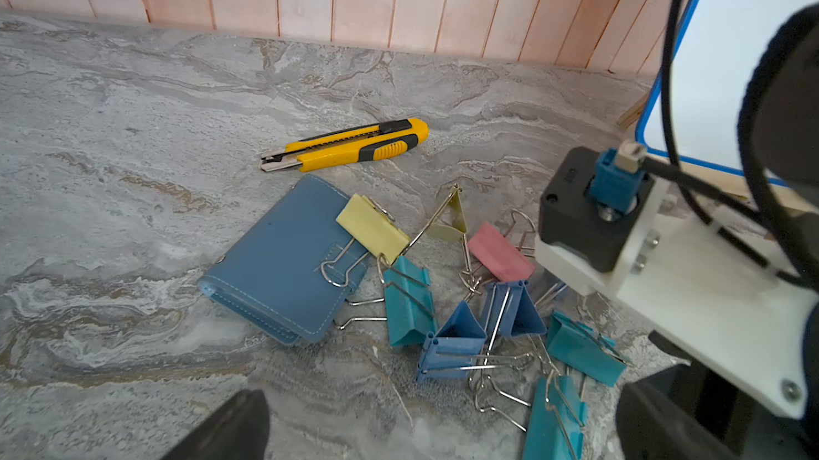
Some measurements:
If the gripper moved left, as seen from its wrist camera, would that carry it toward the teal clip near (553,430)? no
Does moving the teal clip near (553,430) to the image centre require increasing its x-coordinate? no
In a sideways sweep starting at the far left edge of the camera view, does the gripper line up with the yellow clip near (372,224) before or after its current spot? before
